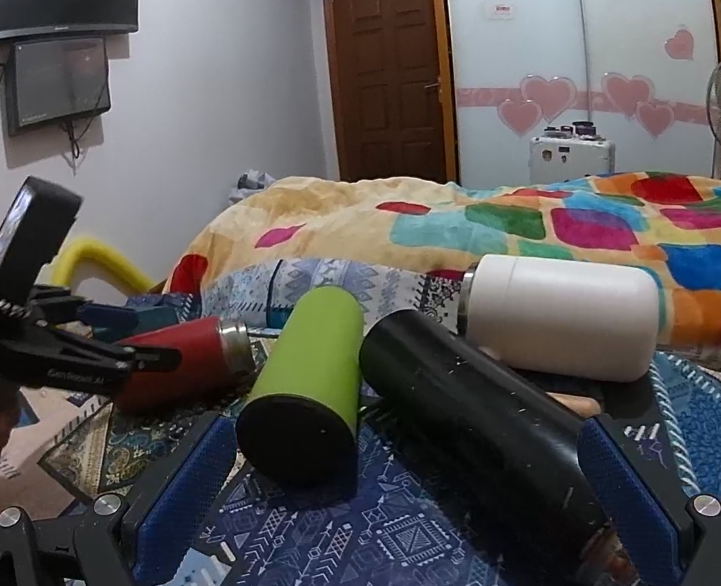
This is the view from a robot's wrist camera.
What's the z-distance of the spot at pixel 599,47 from the camera? Measure in centimeters.
Answer:
147.7 centimetres.
what is distance of the spot at pixel 307,439 to the camera
Measure in centimeters.
Answer:
19.6 centimetres.
depth from camera for the spot at pixel 632,319
Measure in centimeters.
Answer:
21.2 centimetres.
Say whether the spot at pixel 590,247 is located less than 82 centimetres from the camera that shot this. Write 1 for yes and 0 for no.
Answer:
1
